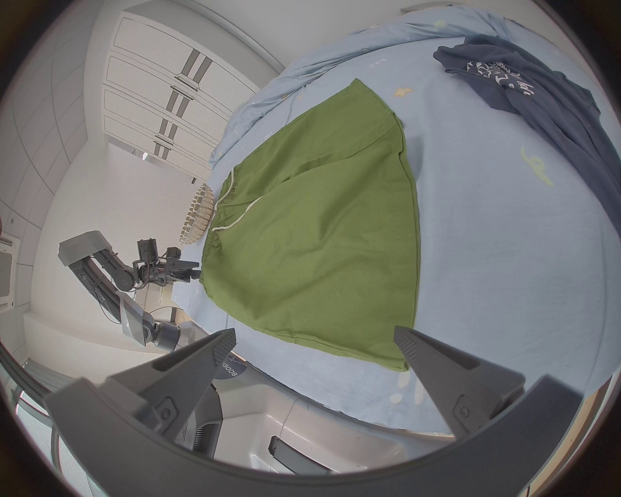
Prompt: distance from camera to the surface at <425, 220>? I need it in centimeters.
Response: ~13.5 cm.

Prompt: Using depth, how far is the surface at <451, 277> from the surface at <201, 242>? I need it in centimeters.
Response: ~70.8 cm.

Prompt: Is it the case that the surface at <384, 364> is closer to the camera than the surface at <201, 242>?
Response: Yes.

Prompt: Which one is less deep in the scene, the surface at <427, 124> or the surface at <170, 225>?
Response: The surface at <427, 124>.

